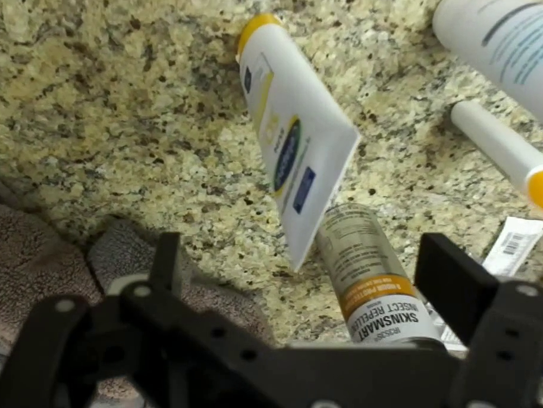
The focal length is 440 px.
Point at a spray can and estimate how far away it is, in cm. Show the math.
Location: (368, 277)
Endpoints: (336, 295), (401, 266)
Size in pixels = √((401 - 336)² + (295 - 266)²) = 71 px
Actual size ≈ 4.9 cm
Distance from the camera = focal length · actual size / size in pixels = 440 · 4.9 / 71 = 30.4 cm
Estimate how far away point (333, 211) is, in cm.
35.0
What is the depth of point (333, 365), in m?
0.09
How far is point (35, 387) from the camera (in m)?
0.08
